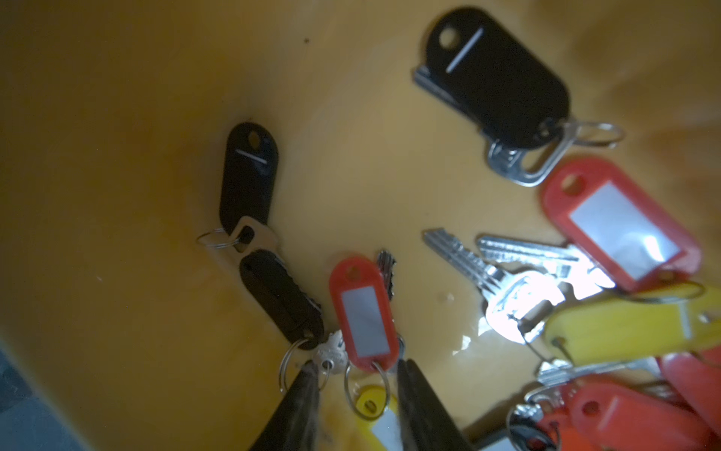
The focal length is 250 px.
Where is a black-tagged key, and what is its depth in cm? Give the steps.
Location: (294, 311)
Edges: (249, 254), (319, 342)
Apparent size = sqrt((319 - 249)**2 + (342 - 254)**2) = 112 px
True size ~ 4.7 cm
Distance = focal length * true size / apparent size = 250 * 4.7 / 112 = 10.5 cm
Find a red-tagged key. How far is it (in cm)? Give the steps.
Location: (359, 293)
Edges: (349, 257), (378, 363)
Apparent size = sqrt((378 - 349)**2 + (363 - 257)**2) = 110 px
True size ~ 4.3 cm
Distance = focal length * true size / apparent size = 250 * 4.3 / 110 = 9.8 cm
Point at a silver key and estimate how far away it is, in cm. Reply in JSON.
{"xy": [567, 264], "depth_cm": 8.8}
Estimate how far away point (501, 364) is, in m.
0.101
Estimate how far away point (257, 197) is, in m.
0.105
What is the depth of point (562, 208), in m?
0.083
